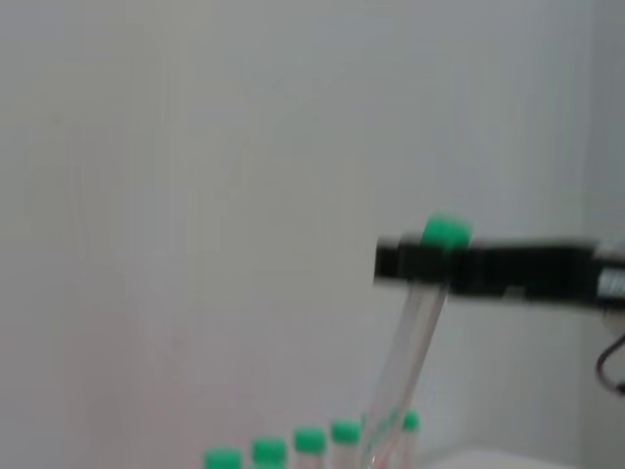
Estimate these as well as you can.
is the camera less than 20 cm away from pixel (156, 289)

nope

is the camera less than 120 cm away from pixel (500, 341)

yep

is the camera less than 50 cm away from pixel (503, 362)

nope

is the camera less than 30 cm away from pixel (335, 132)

nope

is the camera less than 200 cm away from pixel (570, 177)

yep

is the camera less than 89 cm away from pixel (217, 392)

yep

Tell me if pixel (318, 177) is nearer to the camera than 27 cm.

nope

